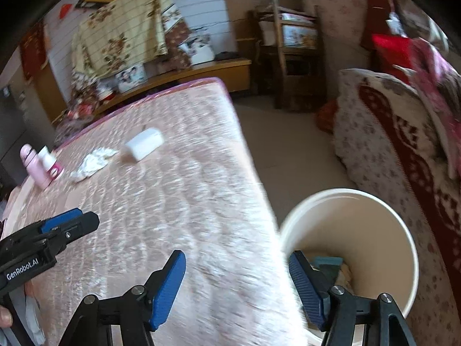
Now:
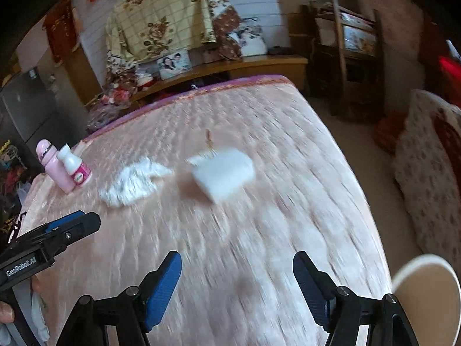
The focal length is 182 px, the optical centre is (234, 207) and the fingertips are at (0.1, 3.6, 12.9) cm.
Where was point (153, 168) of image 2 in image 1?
[106, 151]
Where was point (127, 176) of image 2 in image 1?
[88, 158]
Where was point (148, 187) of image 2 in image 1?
[102, 162]
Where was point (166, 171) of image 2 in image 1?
[114, 152]
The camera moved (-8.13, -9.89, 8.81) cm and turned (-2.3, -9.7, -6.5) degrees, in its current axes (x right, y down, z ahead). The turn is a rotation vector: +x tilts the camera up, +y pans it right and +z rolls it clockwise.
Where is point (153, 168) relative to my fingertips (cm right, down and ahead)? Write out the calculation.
Match in image 1: (106, 151)
Lens distortion: too large to triangulate
Estimated depth: about 24.1 cm
Right of the camera: about -11.8 cm
Down from the camera: about -5.8 cm
From the fingertips = (right, down, depth) - fingertips = (-11.8, -5.8, 24.1) - (0.1, 3.6, 12.9) = (-11.9, -9.4, 11.2) cm
Is that point where the fingertips would close? no
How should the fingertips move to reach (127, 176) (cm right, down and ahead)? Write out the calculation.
Match in image 1: (88, 158)
Lens distortion: too large to triangulate
Estimated depth: about 22.1 cm
Right of the camera: about -15.1 cm
Down from the camera: about -4.4 cm
From the fingertips = (right, down, depth) - fingertips = (-15.1, -4.4, 22.1) - (0.1, 3.6, 12.9) = (-15.2, -8.0, 9.2) cm
Is that point where the fingertips would close? no
